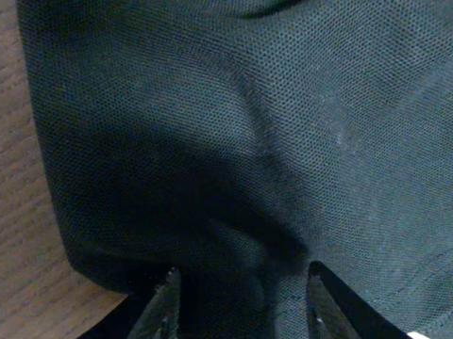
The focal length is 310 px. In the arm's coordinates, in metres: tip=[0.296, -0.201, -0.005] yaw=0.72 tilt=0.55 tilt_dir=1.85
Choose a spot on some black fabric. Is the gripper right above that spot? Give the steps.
Black fabric: at (276, 135)
Going straight down, the gripper lands at: (233, 278)
Gap right in the image: about 0.008 m
Gap up in the image: about 0.042 m
Image right, in the arm's axes = (cos(yaw), sin(yaw)) = (cos(0.72), sin(0.72)) = (0.752, 0.659)
Image up, in the arm's axes = (-sin(yaw), cos(yaw)) = (-0.659, 0.752)
Move = gap right * image right + gap up * image up = 0.008 * (0.752, 0.659) + 0.042 * (-0.659, 0.752) = (-0.022, 0.037) m
Goal = tip + move = (0.296, -0.201) + (-0.022, 0.037) = (0.274, -0.164) m
Distance to move = sqrt((-0.022)^2 + 0.037^2) = 0.043 m
Lined up (within 0.02 m)? 0.043 >= 0.02, so no
